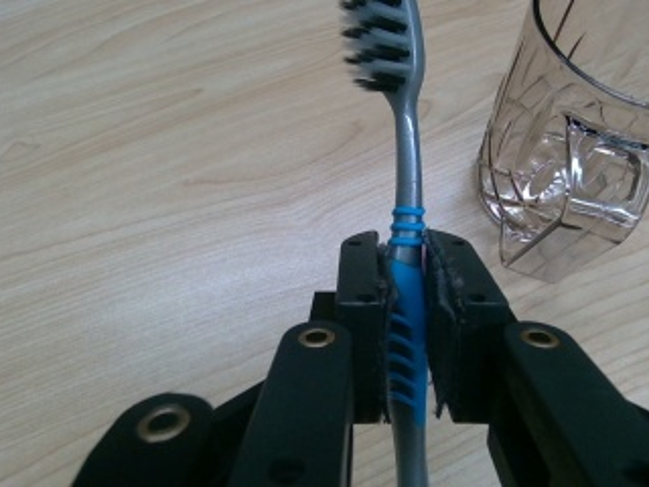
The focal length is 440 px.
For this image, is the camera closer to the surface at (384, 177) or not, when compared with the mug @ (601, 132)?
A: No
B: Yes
A
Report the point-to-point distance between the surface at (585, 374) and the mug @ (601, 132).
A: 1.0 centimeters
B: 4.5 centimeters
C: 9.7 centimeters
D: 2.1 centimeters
C
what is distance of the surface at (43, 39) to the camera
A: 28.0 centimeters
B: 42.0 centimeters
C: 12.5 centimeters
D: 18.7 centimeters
A
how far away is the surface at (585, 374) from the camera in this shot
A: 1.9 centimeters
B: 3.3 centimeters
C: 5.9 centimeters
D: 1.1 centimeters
C
